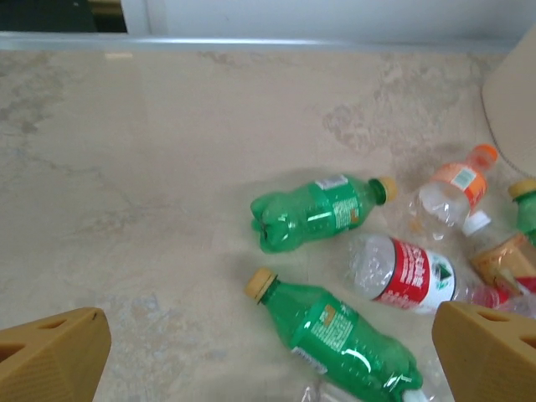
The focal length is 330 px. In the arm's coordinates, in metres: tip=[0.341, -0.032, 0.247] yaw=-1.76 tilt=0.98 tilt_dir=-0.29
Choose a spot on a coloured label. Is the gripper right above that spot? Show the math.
Coloured label: pixel (423, 280)
Where the gripper would land: (227, 362)
Gap right in the image ~ 0.164 m
Gap up in the image ~ 0.063 m
Image right, in the arm's axes = (cos(yaw), sin(yaw)) = (cos(-1.76), sin(-1.76)) = (-0.188, -0.982)
Image up, in the arm's axes = (-sin(yaw), cos(yaw)) = (0.982, -0.188)
Move = gap right * image right + gap up * image up = 0.164 * (-0.188, -0.982) + 0.063 * (0.982, -0.188) = (0.031, -0.173) m
Target = tip + move = (0.341, -0.032) + (0.031, -0.173) = (0.372, -0.205) m
Length of the move = sqrt(0.031**2 + (-0.173)**2) = 0.176 m
Lined up (within 0.02 m)? 0.176 >= 0.02, so no
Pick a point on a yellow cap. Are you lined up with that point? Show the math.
Yellow cap: pixel (263, 278)
Where the gripper would land: (227, 362)
Gap right in the image ~ 0.026 m
Gap up in the image ~ 0.066 m
Image right, in the arm's axes = (cos(yaw), sin(yaw)) = (cos(-1.76), sin(-1.76)) = (-0.188, -0.982)
Image up, in the arm's axes = (-sin(yaw), cos(yaw)) = (0.982, -0.188)
Move = gap right * image right + gap up * image up = 0.026 * (-0.188, -0.982) + 0.066 * (0.982, -0.188) = (0.060, -0.038) m
Target = tip + move = (0.341, -0.032) + (0.060, -0.038) = (0.401, -0.070) m
Length of the move = sqrt(0.060**2 + (-0.038)**2) = 0.071 m
Lined up (within 0.02 m)? 0.071 >= 0.02, so no
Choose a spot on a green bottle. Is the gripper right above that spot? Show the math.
Green bottle: pixel (322, 208)
Where the gripper would land: (227, 362)
Gap right in the image ~ 0.081 m
Gap up in the image ~ 0.131 m
Image right, in the arm's axes = (cos(yaw), sin(yaw)) = (cos(-1.76), sin(-1.76)) = (-0.188, -0.982)
Image up, in the arm's axes = (-sin(yaw), cos(yaw)) = (0.982, -0.188)
Move = gap right * image right + gap up * image up = 0.081 * (-0.188, -0.982) + 0.131 * (0.982, -0.188) = (0.113, -0.104) m
Target = tip + move = (0.341, -0.032) + (0.113, -0.104) = (0.454, -0.136) m
Length of the move = sqrt(0.113**2 + (-0.104)**2) = 0.154 m
Lined up (within 0.02 m)? 0.154 >= 0.02, so no
